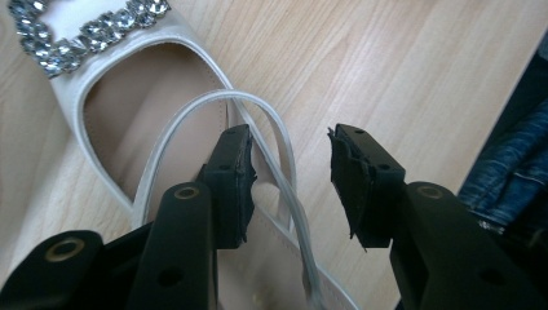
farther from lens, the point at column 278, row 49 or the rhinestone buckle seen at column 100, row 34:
The point at column 278, row 49.
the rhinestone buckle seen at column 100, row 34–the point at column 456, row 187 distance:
22.7 centimeters.
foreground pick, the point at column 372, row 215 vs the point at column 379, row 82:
The point at column 372, row 215.
